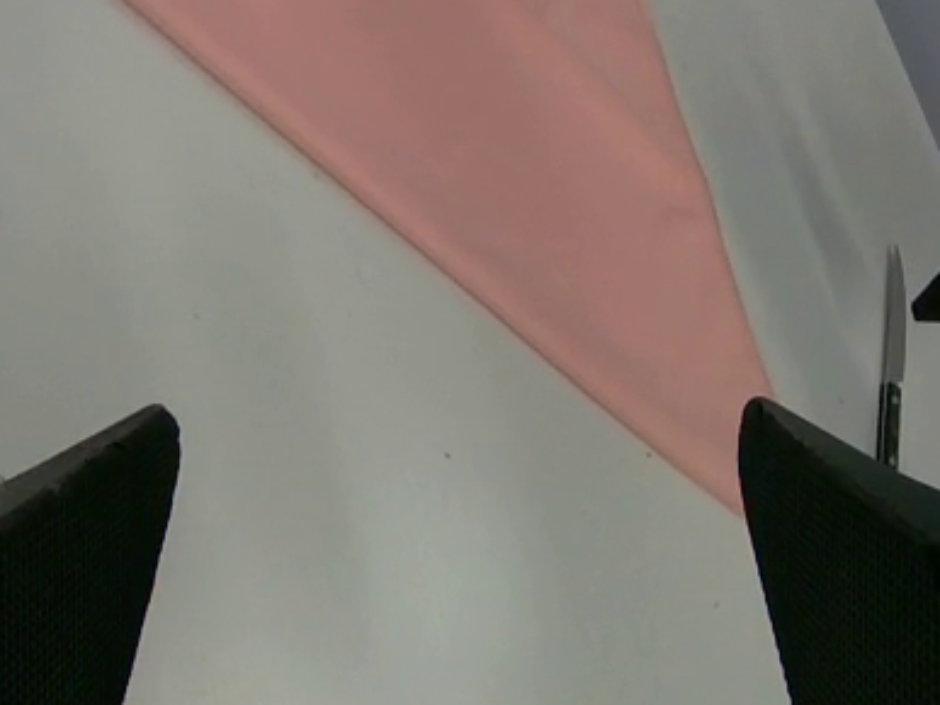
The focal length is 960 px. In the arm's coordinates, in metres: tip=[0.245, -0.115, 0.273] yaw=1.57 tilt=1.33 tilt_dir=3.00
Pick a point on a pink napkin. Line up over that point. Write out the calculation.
Pink napkin: pixel (435, 30)
Where the gripper would land: (102, 588)
Error right in the picture ≈ 0.140 m
Error up in the picture ≈ 0.314 m
Picture right, in the arm's axes = (cos(yaw), sin(yaw)) = (cos(1.57), sin(1.57)) = (0.001, 1.000)
Picture up, in the arm's axes = (-sin(yaw), cos(yaw)) = (-1.000, 0.001)
Move = error right × picture right + error up × picture up = 0.140 × (0.001, 1.000) + 0.314 × (-1.000, 0.001) = (-0.314, 0.140) m
Goal = tip + move = (0.245, -0.115) + (-0.314, 0.140) = (-0.069, 0.025) m
Distance to move = √((-0.314)² + 0.140²) = 0.344 m
Already lined up (within 0.02 m)? 0.344 ≥ 0.02, so no
